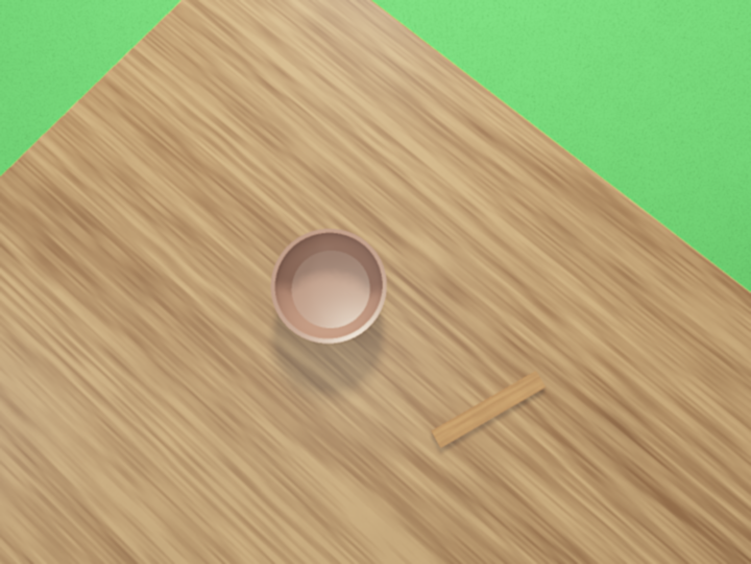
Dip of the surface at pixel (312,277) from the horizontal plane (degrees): 0
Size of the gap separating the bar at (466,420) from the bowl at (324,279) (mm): 88
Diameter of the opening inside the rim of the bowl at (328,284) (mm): 77
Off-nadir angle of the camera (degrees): 10
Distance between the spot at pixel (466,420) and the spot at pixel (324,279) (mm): 146
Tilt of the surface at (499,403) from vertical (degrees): 90
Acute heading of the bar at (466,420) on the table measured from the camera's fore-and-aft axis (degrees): 59
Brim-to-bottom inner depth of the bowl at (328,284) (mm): 18
